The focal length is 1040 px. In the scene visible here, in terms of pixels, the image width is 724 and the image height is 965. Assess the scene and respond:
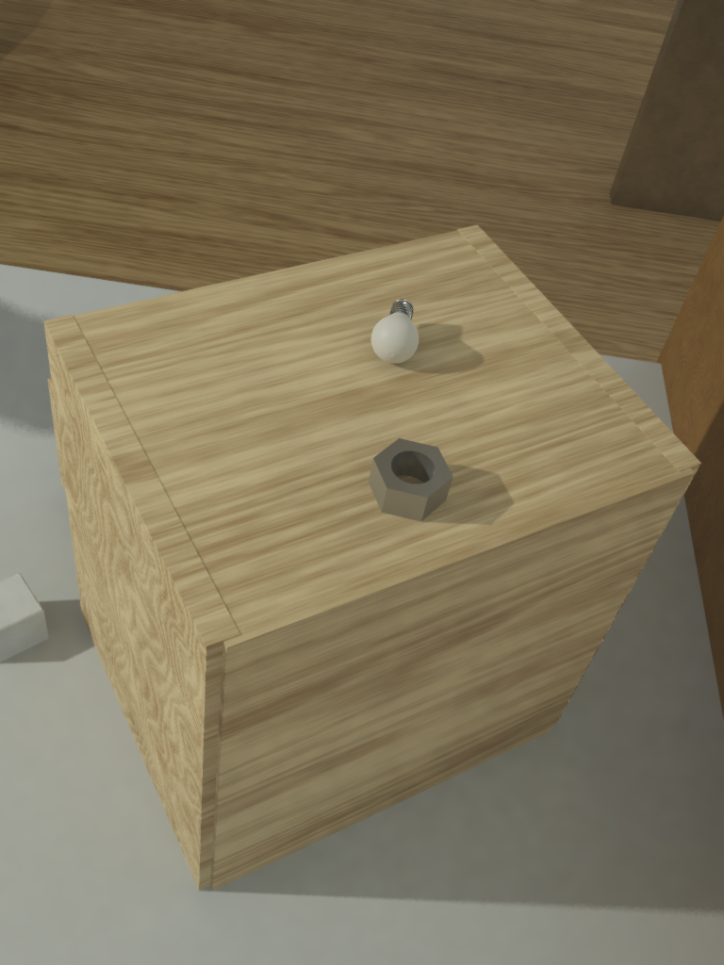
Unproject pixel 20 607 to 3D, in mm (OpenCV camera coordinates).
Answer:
(-224, 82, 681)

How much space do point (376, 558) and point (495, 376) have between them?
14.1 centimetres

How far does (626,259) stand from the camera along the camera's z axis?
2.44 metres

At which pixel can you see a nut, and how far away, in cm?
(412,466), 48.2 cm

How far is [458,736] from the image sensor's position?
2.057ft

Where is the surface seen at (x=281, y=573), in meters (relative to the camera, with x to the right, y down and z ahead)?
(-0.034, 0.039, 0.441)

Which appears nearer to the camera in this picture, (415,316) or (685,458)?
(685,458)

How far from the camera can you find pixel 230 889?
614mm

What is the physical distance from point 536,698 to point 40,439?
441mm

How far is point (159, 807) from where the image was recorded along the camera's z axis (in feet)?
2.10

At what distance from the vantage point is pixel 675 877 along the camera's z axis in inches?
25.75

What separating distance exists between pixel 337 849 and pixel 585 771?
17.8cm

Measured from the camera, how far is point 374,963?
23.50 inches

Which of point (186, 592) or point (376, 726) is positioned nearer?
point (186, 592)

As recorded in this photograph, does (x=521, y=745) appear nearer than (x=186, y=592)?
No

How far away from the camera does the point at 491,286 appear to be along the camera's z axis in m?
0.59

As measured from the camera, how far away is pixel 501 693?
60.8 centimetres

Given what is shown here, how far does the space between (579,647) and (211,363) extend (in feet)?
0.91
